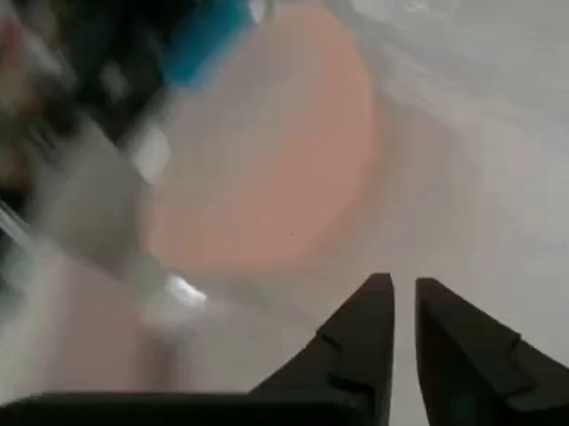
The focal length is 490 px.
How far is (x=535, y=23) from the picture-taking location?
17.5 cm

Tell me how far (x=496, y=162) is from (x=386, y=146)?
0.063 meters

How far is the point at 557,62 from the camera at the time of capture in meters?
0.159

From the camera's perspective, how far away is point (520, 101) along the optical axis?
166 millimetres

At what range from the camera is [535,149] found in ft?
0.502

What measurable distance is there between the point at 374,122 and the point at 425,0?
71 millimetres

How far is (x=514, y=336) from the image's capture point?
0.227 feet

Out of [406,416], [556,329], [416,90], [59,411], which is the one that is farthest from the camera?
[416,90]

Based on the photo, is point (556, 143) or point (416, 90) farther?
point (416, 90)

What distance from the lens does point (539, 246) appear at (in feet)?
0.455

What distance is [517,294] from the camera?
139 mm

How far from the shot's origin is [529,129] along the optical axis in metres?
0.158

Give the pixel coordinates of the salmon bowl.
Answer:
[270, 152]

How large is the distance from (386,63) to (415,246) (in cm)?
11.1

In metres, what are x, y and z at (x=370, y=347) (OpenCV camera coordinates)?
(0.013, 0.020, 0.070)

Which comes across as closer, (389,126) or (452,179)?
(452,179)

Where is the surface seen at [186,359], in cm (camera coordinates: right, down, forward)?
(-5.4, 8.2, 28.4)

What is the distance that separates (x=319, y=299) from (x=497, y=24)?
0.139 m
